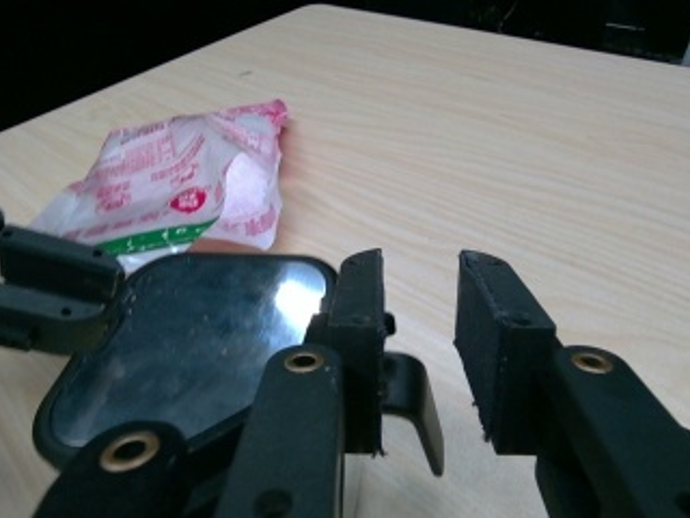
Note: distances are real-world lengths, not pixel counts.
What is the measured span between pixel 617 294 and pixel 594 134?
16.6cm

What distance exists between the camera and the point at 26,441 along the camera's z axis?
221mm

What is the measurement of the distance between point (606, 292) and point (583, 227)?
5.2 cm

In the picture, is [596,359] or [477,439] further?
[477,439]

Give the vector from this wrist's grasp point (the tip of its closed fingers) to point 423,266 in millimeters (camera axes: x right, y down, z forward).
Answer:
(28, -2, 156)

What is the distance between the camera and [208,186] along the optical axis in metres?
0.257

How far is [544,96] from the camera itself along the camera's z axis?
398 millimetres

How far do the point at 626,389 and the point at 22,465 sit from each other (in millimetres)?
244

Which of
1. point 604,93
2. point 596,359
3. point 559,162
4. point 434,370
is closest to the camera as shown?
point 596,359

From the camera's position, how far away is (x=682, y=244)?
0.254 metres

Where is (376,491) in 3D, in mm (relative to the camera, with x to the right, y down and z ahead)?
(12, 91, 182)

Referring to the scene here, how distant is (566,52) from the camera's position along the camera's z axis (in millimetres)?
458

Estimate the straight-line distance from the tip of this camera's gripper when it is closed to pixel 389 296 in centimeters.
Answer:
14.3

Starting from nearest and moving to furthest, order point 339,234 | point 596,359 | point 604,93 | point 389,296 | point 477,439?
point 596,359, point 477,439, point 389,296, point 339,234, point 604,93

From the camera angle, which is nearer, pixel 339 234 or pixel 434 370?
pixel 434 370

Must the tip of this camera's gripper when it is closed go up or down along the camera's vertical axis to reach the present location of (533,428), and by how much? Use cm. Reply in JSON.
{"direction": "down", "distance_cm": 2.2}

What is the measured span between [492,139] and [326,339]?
0.321 metres

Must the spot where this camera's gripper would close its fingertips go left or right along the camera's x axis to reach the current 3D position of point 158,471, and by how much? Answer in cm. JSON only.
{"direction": "left", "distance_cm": 3.9}

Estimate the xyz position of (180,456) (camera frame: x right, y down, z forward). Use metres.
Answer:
(-0.020, 0.024, 0.059)

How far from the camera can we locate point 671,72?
0.407 m

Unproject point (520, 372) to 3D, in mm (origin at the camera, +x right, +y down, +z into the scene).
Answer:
(29, 18, 74)

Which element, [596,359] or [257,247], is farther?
[257,247]

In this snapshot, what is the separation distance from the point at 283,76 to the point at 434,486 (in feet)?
1.389

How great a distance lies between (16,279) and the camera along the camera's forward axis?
0.558 ft

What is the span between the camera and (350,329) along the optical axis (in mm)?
75

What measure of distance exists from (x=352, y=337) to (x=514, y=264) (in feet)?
0.679

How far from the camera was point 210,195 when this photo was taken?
0.251 meters
